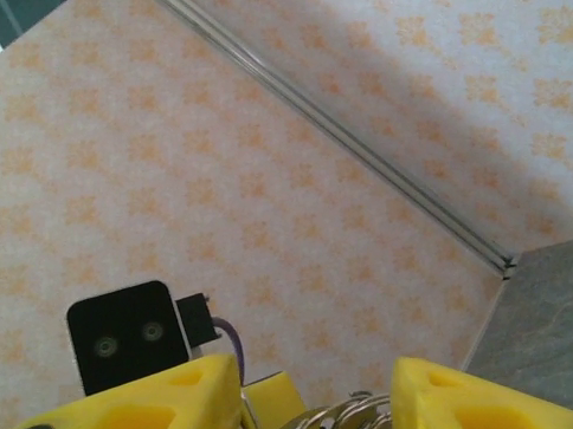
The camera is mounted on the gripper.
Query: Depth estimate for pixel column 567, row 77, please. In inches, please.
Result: 20.4 in
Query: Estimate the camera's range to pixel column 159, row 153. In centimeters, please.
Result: 80.8 cm
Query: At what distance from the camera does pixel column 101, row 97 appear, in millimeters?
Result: 808 mm
